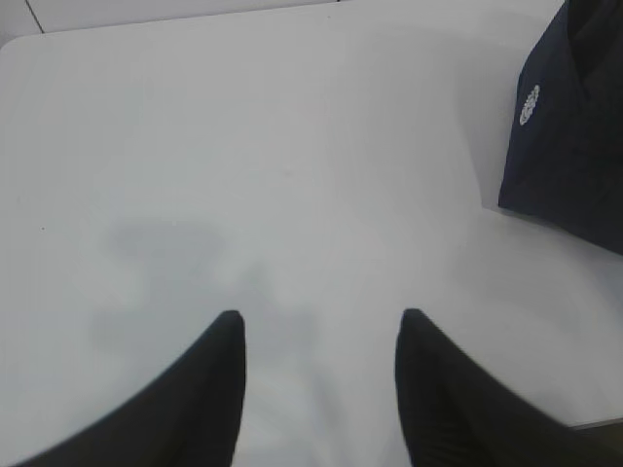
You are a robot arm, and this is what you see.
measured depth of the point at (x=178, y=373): 9 centimetres
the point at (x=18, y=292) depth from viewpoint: 40 centimetres
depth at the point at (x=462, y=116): 50 centimetres
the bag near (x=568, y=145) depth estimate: 34 centimetres
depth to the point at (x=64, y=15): 62 centimetres
